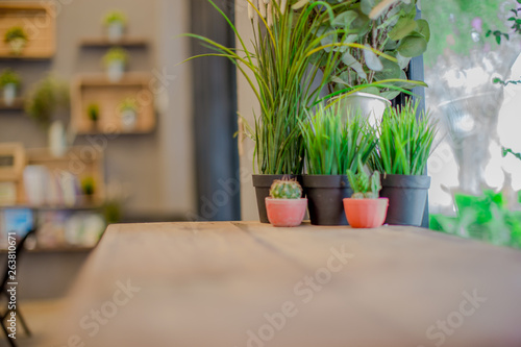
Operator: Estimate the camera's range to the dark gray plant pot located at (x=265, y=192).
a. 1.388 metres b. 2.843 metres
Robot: a
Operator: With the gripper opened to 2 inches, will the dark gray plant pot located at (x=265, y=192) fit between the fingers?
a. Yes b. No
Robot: b
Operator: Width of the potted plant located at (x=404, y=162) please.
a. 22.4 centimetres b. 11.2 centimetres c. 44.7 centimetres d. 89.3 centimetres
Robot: b
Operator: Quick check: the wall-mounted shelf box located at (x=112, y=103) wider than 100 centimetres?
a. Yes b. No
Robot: b
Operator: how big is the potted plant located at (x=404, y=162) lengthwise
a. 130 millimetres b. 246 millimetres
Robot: b
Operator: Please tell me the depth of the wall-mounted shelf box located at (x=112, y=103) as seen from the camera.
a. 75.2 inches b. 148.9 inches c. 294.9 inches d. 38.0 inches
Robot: b
